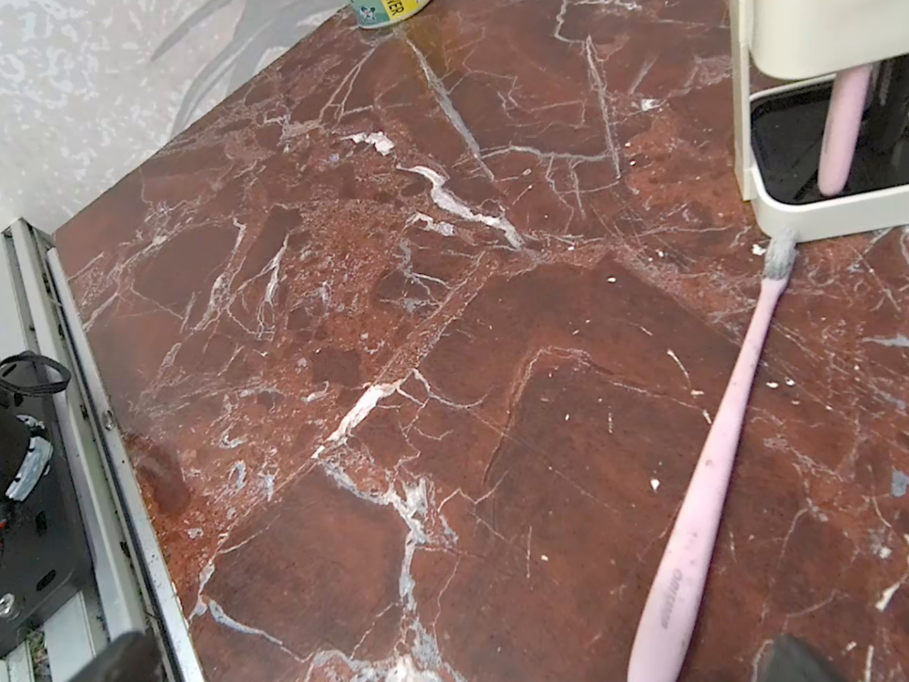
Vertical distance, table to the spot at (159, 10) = 69 mm
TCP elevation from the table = 137 mm
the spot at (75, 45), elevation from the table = 84 mm
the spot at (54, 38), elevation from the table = 97 mm
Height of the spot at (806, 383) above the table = 0 mm
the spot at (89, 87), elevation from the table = 52 mm
